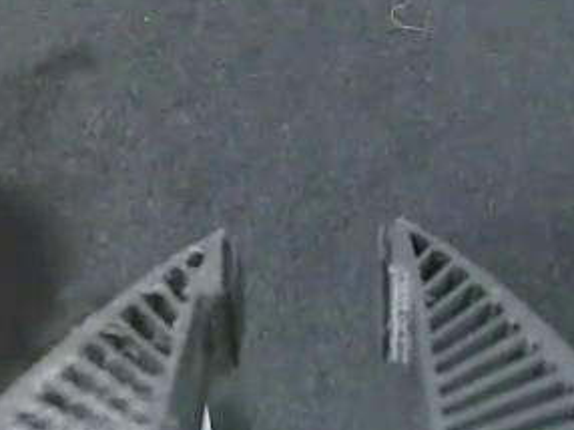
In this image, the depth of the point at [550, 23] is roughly 23.5 cm.
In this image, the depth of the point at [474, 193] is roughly 21.6 cm.
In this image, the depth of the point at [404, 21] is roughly 23.9 cm.
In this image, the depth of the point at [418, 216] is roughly 21.4 cm.
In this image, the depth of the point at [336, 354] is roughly 20.2 cm.
